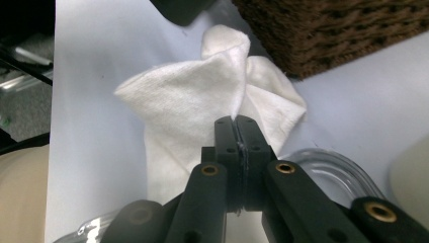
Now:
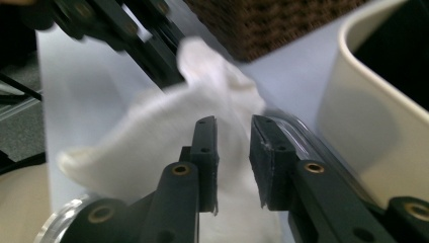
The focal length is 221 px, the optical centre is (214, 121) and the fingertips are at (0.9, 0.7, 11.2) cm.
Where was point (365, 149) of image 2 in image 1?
out of view
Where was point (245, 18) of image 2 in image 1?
[311, 26]
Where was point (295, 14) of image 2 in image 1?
[375, 25]
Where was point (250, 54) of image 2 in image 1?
[304, 70]
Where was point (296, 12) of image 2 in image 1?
[377, 23]
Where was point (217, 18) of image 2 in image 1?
[266, 18]
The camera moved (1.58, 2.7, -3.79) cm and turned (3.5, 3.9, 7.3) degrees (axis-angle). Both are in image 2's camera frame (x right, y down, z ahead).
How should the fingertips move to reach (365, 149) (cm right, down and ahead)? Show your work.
Same point in image 1: out of view, so can't triangulate
Estimated depth: about 12.0 cm
Right of the camera = (x - centre x) * depth / focal length = (365 - 214) * 12.0 / 221 = 8.2 cm
Down from the camera = (y - centre y) * depth / focal length = (149 - 121) * 12.0 / 221 = 1.5 cm
From the fingertips = (right, down, depth) - fingertips = (8.2, 1.5, 12.0) - (0.9, 0.7, 11.2) = (7.3, 0.8, 0.8) cm
Would closing now pinch that exact spot? no
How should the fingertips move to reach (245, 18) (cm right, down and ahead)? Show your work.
Same point in image 1: (311, 26)
Lens distortion: small
With the camera's turn undone = (311, 26) rotated by (-3.5, -3.9, -7.3) degrees = (280, 34)
Disparity in x = 280 - 245 = 35 px
Pixels from centre = 280 - 214 = 66 px
Depth = (focal length * move right - pixels from centre * move ahead) / disparity = (221 * 1.58 - 66 * (-3.79)) / 35 = (349.18 - (-250.14)) / 35 = 599.32 / 35 = 17.1 cm
Right of the camera = (x - centre x) * depth / focal length = (245 - 214) * 17.1 / 221 = 2.4 cm
Down from the camera = (y - centre y) * depth / focal length = (18 - 121) * 17.1 / 221 = -8.0 cm
From the fingertips = (right, down, depth) - fingertips = (2.4, -8.0, 17.1) - (0.9, 0.7, 11.2) = (1.5, -8.7, 5.9) cm
Would closing now pinch that exact spot? no
